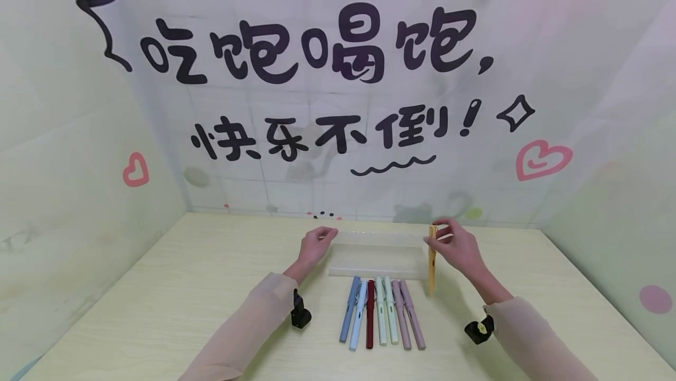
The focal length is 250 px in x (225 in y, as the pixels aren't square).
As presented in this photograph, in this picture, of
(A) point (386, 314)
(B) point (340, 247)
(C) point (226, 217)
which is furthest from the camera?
(C) point (226, 217)

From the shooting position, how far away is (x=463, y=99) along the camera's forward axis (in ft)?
1.69

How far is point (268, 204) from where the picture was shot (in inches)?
27.31

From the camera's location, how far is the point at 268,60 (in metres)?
0.46

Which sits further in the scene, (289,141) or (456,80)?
(289,141)

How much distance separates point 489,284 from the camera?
0.38m

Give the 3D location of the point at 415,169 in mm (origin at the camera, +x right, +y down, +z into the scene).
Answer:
(167, -50, 621)

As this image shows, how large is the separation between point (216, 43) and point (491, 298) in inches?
25.38

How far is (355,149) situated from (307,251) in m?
0.27

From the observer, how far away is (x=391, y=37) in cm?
43.8

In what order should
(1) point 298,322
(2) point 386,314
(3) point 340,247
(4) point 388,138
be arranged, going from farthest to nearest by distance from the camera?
(3) point 340,247 > (4) point 388,138 > (2) point 386,314 > (1) point 298,322

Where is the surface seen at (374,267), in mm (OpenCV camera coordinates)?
(62, 194, 563)

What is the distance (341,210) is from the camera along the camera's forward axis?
0.70 metres

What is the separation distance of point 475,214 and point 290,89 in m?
0.58

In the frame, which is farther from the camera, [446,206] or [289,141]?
[446,206]

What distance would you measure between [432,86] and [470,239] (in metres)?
0.33

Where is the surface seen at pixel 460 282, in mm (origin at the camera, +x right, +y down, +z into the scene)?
(240, 219, 536)

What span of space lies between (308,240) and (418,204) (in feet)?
1.07

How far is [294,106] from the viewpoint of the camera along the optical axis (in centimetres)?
51.6

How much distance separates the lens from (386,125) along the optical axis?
53.9 cm

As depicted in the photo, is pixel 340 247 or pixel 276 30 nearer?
pixel 276 30

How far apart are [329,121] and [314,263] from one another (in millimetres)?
320

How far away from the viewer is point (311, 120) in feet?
1.75
